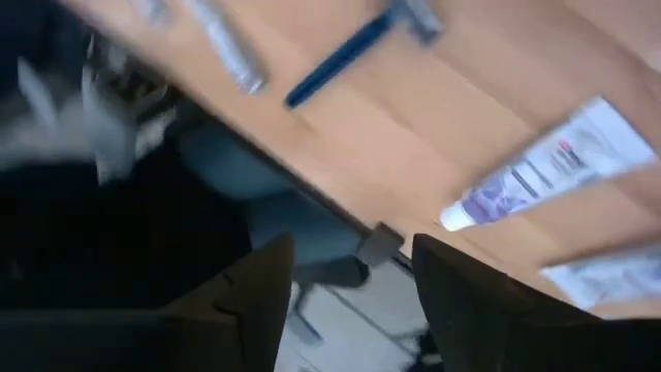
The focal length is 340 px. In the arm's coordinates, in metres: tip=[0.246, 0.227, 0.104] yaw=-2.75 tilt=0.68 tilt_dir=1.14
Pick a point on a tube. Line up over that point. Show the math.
Tube: at (593, 149)
Going straight down, the gripper lands at: (456, 92)
Error right in the image ≈ 0.068 m
Error up in the image ≈ -0.009 m
Image right, in the arm's axes = (cos(yaw), sin(yaw)) = (cos(-2.75), sin(-2.75)) = (-0.924, -0.382)
Image up, in the arm's axes = (-sin(yaw), cos(yaw)) = (0.382, -0.924)
Move = error right × image right + error up × image up = 0.068 × (-0.924, -0.382) + (-0.009) × (0.382, -0.924) = (-0.066, -0.018) m
Target = tip + move = (0.246, 0.227) + (-0.066, -0.018) = (0.180, 0.209) m
Length of the move = √((-0.066)² + (-0.018)²) = 0.068 m
Lined up before moving (within 0.02 m)? 0.068 ≥ 0.02, so no
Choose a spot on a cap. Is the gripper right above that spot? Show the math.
Cap: at (455, 218)
Going straight down, the gripper lands at: (456, 92)
Error right in the image ≈ 0.025 m
Error up in the image ≈ -0.071 m
Image right, in the arm's axes = (cos(yaw), sin(yaw)) = (cos(-2.75), sin(-2.75)) = (-0.924, -0.382)
Image up, in the arm's axes = (-sin(yaw), cos(yaw)) = (0.382, -0.924)
Move = error right × image right + error up × image up = 0.025 × (-0.924, -0.382) + (-0.071) × (0.382, -0.924) = (-0.050, 0.056) m
Target = tip + move = (0.246, 0.227) + (-0.050, 0.056) = (0.196, 0.283) m
Length of the move = √((-0.050)² + 0.056²) = 0.075 m
Lined up (within 0.02 m)? 0.075 ≥ 0.02, so no
